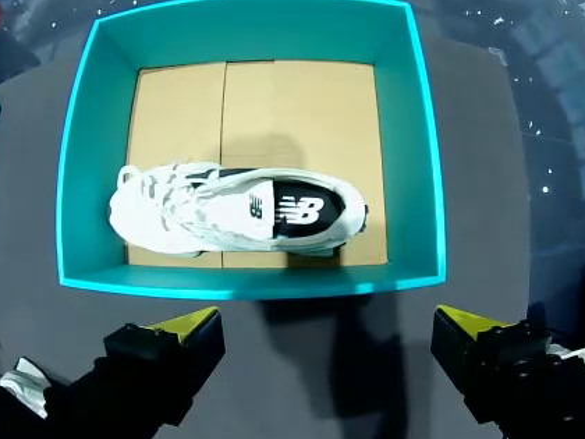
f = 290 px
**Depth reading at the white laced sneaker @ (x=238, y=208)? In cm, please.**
approximately 27.5 centimetres

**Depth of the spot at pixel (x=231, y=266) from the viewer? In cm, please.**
approximately 36.5 centimetres

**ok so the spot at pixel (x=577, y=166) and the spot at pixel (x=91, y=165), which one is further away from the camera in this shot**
the spot at pixel (x=577, y=166)

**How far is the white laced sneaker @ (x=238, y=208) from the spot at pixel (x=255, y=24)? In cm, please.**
approximately 21.6 centimetres

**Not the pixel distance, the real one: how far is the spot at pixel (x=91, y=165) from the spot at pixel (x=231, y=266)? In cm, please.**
approximately 21.6 centimetres

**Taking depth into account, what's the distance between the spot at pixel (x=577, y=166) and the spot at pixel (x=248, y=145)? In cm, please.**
approximately 170.1 centimetres

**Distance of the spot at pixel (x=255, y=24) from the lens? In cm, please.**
approximately 29.1 centimetres

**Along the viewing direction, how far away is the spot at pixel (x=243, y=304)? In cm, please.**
approximately 36.6 centimetres

